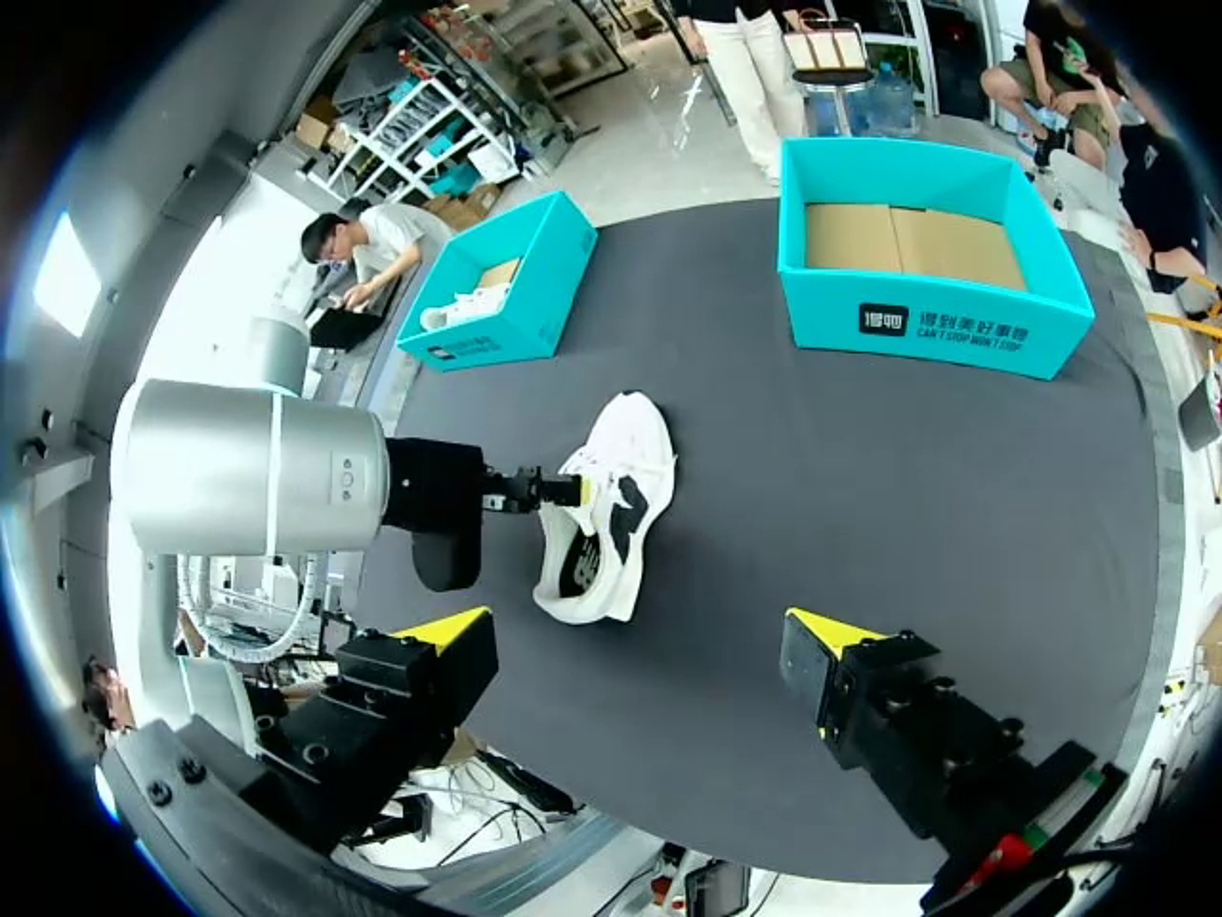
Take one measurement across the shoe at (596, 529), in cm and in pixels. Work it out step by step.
Physical size ≈ 28.1 cm
Endpoints: (566, 621), (642, 394)
Size in pixels = √((642 − 566)² + (621 − 394)²) = 239 px
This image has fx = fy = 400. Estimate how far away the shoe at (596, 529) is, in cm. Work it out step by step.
Distance from the camera = focal length × physical size ÷ size in pixels = 400 × 28.1 ÷ 239 = 47.0 cm
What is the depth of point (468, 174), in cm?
286.0
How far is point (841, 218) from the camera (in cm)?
47.7
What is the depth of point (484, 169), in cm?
259.5
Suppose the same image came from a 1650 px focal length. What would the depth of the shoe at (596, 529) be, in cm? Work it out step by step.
Distance from the camera = focal length × physical size ÷ size in pixels = 1650 × 28.1 ÷ 239 = 194.0 cm
